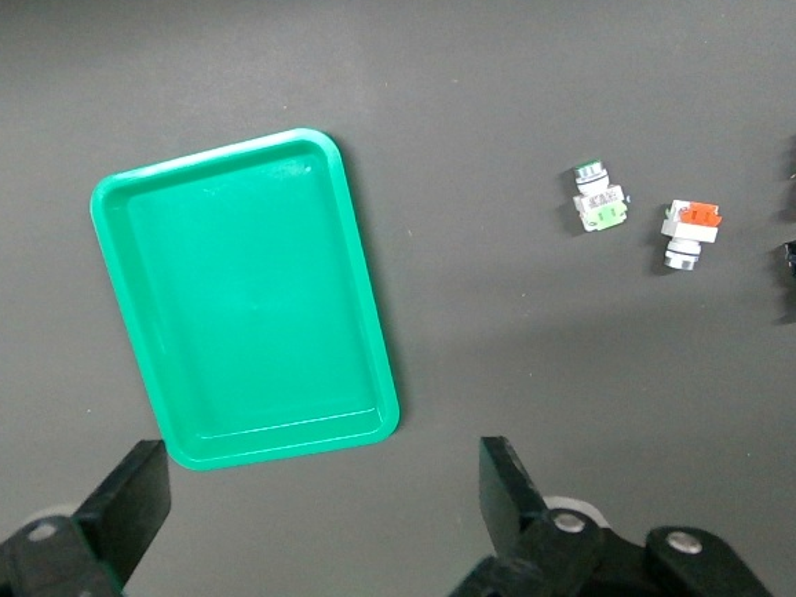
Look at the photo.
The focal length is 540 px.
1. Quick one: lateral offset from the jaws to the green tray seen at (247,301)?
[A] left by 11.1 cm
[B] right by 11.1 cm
A
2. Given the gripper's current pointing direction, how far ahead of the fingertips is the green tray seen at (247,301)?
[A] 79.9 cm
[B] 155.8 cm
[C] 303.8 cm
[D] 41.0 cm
D
